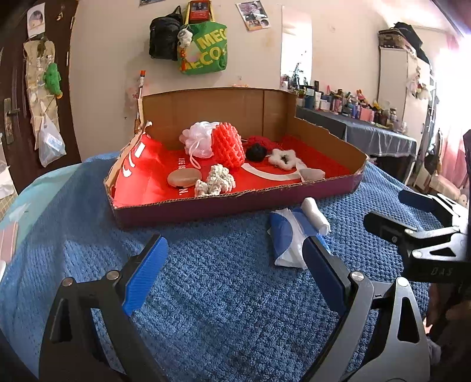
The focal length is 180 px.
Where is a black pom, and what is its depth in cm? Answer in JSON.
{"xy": [256, 153], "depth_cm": 33.9}
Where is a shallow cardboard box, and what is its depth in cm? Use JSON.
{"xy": [206, 203], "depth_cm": 18.3}
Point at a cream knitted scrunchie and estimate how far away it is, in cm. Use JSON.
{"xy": [216, 184], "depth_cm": 22.6}
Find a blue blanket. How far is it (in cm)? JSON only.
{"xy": [221, 294], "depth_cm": 13.2}
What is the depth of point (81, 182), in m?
0.271
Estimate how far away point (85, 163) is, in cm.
34.6
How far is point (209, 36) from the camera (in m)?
0.848
